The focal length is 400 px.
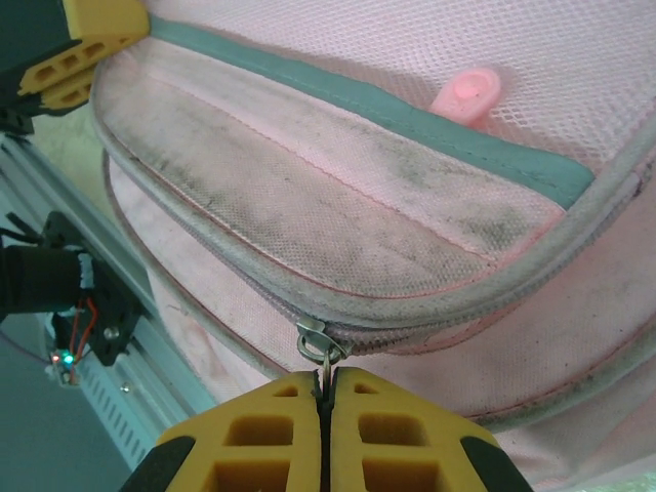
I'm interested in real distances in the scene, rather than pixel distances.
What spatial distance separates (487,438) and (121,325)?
0.36 meters

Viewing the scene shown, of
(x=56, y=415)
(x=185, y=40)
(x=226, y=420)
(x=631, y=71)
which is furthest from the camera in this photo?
(x=56, y=415)

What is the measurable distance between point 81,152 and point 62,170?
44 mm

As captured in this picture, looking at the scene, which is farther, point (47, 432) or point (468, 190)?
point (47, 432)

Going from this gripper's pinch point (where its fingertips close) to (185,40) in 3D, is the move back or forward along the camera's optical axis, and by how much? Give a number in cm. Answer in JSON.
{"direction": "forward", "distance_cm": 7.5}

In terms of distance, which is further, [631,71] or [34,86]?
[34,86]

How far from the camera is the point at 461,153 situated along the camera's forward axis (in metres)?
0.10

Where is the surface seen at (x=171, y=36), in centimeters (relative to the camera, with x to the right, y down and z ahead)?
(-6.7, -9.1, 17.5)

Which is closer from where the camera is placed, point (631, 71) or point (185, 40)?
point (631, 71)

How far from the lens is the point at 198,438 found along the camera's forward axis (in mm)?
63

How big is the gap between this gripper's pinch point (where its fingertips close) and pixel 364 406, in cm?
2.3

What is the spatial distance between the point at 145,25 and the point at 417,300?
187 millimetres

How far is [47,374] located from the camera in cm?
43.1

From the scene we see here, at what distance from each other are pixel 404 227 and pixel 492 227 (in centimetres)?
1.9

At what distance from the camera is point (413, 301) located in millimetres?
79

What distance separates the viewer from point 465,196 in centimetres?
9.4

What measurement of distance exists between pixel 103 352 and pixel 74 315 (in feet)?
0.19

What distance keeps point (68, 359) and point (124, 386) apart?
0.314 ft

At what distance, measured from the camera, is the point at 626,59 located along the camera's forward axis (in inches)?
3.60

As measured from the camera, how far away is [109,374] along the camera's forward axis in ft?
1.22

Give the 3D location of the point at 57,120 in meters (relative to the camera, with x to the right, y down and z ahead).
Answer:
(-0.324, -0.149, 0.485)

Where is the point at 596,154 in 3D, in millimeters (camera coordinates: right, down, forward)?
(60, -20, 89)

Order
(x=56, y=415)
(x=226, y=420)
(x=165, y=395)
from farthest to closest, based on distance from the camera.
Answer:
(x=56, y=415) > (x=165, y=395) > (x=226, y=420)

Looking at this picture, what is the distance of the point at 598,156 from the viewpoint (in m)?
0.09

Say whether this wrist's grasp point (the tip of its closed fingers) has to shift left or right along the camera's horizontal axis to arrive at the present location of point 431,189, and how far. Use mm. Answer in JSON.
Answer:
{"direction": "right", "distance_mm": 25}

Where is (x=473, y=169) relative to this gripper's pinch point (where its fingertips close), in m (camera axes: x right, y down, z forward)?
(0.035, -0.052, 0.003)

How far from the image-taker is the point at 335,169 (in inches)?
4.34
